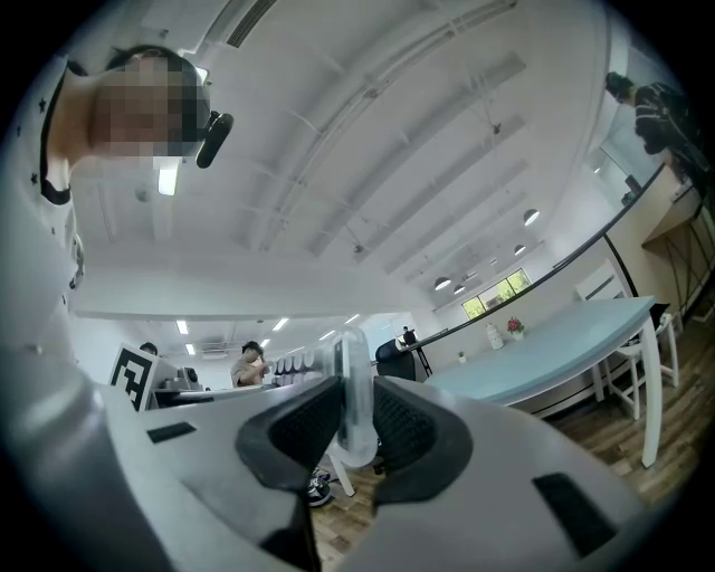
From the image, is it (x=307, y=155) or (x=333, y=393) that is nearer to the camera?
(x=333, y=393)

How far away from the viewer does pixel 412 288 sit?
6.133m

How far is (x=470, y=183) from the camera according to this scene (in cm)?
329.7

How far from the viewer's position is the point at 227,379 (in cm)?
454.2

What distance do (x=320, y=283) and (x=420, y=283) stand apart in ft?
14.830

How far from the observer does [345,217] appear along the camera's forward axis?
2.994 meters

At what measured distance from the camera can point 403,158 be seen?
2.242 metres

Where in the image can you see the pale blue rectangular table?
[537, 355]

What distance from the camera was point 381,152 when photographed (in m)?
2.223

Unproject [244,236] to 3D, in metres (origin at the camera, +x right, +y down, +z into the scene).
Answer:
(-1.936, -0.932, 2.497)

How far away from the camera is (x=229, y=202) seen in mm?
1905

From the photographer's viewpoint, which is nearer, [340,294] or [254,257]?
[254,257]

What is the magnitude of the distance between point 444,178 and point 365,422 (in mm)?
4381

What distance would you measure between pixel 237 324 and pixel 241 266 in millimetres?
2882

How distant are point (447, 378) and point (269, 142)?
2.896m

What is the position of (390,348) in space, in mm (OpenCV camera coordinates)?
(306, 529, 1489)

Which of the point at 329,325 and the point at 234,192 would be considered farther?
the point at 329,325

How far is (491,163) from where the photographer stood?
279.5 centimetres
